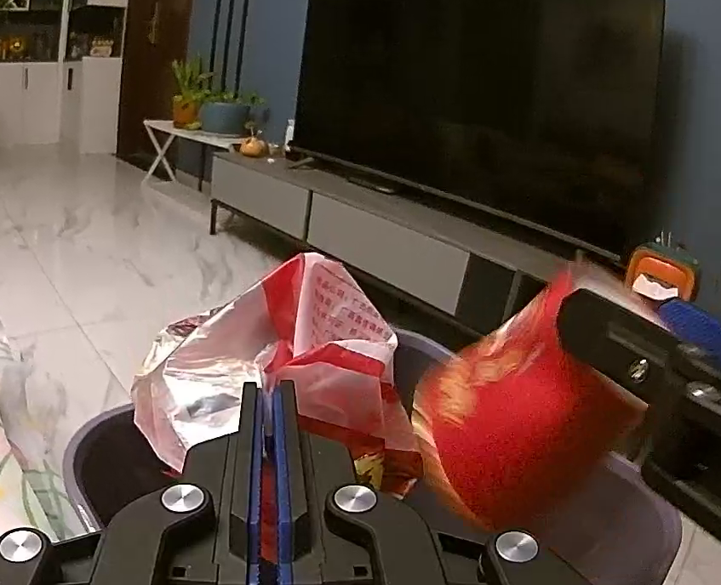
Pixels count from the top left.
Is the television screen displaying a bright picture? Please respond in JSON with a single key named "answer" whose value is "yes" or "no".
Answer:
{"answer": "no"}
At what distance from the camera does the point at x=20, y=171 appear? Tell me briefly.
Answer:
That's 285 centimetres.
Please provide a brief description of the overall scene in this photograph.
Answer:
The photograph shows an indoor living area with a pale, marble-patterned floor, a blue wall and a large dark television above a low grey cabinet. In the foreground, black gripper jaws with blue inner edges are positioned over an open bin, near a crumpled bag and a blurred red package. Potted plants stand on a small table in the background.
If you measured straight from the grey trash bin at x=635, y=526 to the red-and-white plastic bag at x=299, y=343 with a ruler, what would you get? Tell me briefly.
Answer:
Somewhere around 21 centimetres.
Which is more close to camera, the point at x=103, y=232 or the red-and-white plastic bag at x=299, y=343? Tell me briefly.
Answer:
The closer one is the red-and-white plastic bag at x=299, y=343.
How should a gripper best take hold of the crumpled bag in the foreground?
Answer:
Pinch a raised fold gently.
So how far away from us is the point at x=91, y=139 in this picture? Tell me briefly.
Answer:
It's 360 centimetres away.
